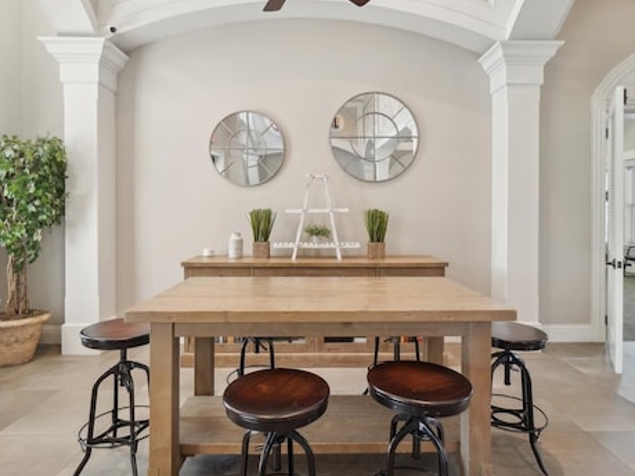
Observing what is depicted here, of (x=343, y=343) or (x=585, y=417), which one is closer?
(x=585, y=417)

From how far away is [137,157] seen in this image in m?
4.30

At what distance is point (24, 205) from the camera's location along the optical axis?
3.55 metres

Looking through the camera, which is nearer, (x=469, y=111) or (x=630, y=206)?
(x=469, y=111)

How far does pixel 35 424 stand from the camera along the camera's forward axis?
2.71 metres

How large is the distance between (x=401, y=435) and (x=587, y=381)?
8.35 feet

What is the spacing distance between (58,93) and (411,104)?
3.56m

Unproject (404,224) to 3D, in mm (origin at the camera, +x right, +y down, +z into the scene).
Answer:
(895, -139, 4327)

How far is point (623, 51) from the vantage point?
4.14 m

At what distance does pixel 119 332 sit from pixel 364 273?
2.08 m

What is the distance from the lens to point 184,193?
432 cm

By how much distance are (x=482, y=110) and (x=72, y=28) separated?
399 centimetres

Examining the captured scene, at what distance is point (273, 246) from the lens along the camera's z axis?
13.6 ft

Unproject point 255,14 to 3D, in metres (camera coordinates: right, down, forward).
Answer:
(-0.60, -2.18, 4.06)

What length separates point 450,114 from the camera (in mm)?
4276

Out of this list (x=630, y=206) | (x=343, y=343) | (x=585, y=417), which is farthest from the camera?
(x=630, y=206)

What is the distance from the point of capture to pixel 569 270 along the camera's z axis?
13.9 feet

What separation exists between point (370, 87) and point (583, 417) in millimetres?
3304

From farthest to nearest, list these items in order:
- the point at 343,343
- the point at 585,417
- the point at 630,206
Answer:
the point at 630,206 → the point at 343,343 → the point at 585,417

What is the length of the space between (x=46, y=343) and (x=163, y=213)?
67.8 inches

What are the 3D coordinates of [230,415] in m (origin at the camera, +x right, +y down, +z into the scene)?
(-0.31, 0.64, 1.54)

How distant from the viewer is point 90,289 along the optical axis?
159 inches

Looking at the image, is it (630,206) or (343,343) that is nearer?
(343,343)
